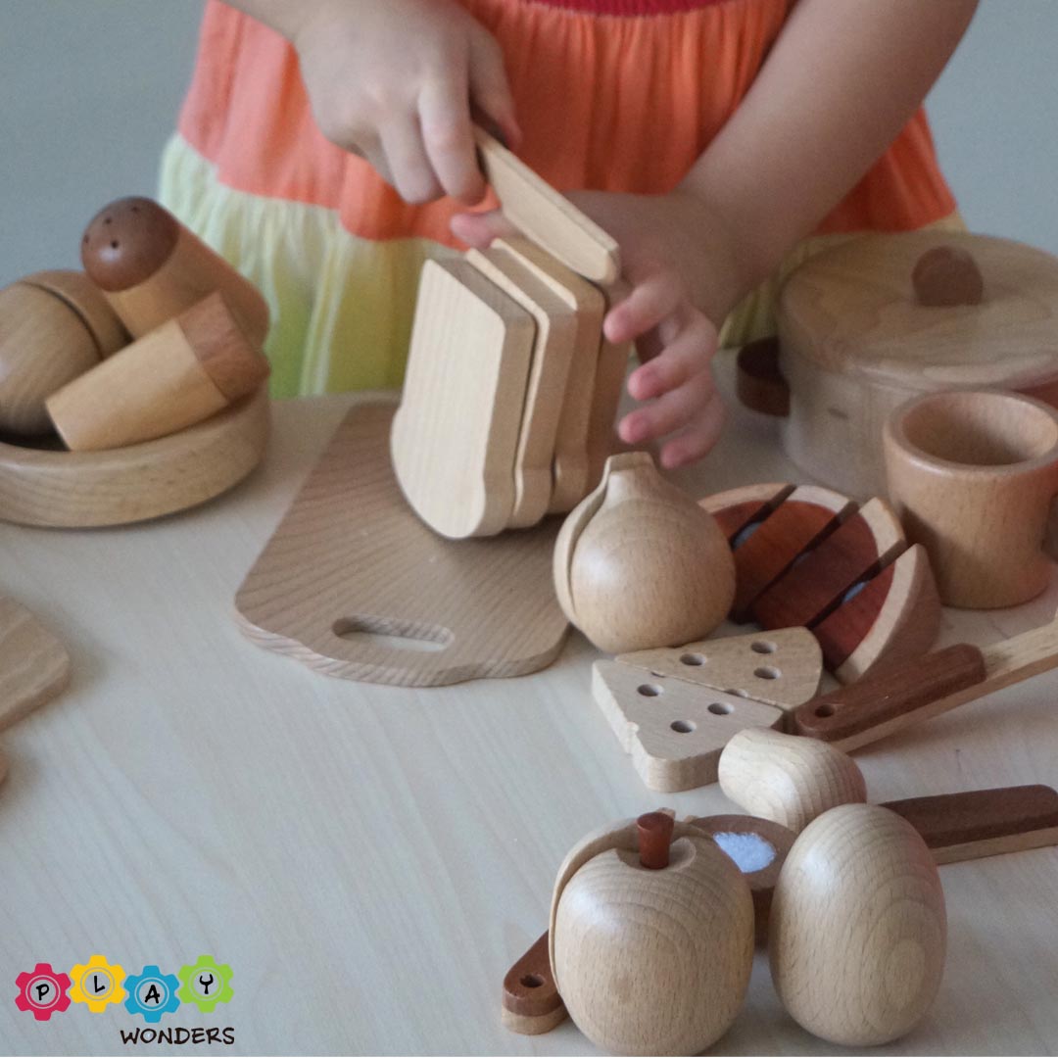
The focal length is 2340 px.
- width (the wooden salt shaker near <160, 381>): 2.9 cm
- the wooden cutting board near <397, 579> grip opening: 8.8 cm
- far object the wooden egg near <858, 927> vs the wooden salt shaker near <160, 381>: the wooden salt shaker
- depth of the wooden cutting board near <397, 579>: 67.4 cm
